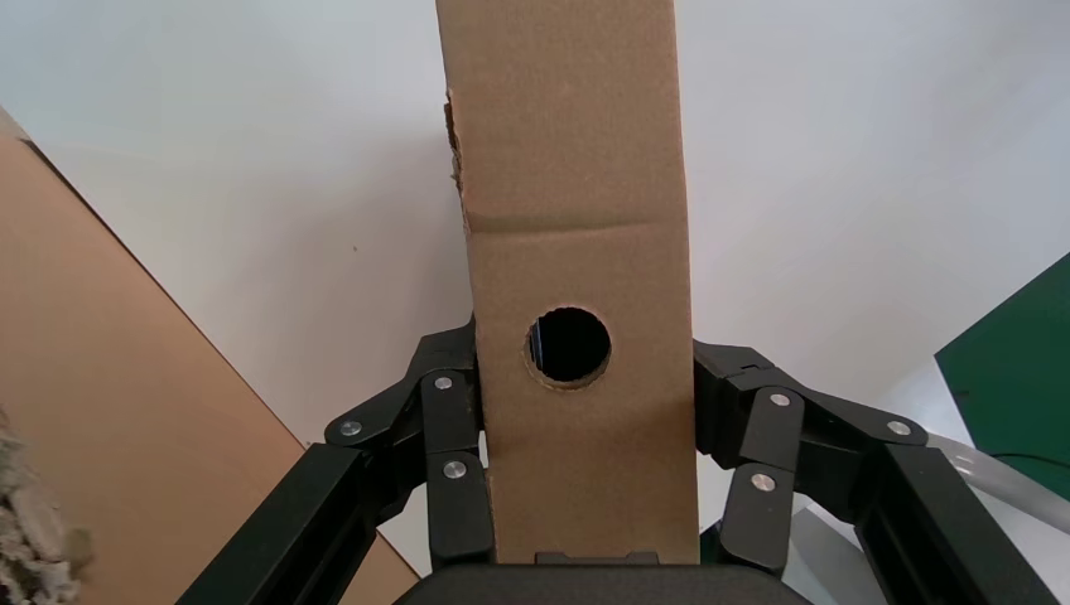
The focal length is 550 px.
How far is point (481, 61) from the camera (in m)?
0.120
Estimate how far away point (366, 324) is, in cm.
29.4
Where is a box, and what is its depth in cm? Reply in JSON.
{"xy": [563, 110], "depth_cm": 12.2}
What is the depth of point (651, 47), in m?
0.120
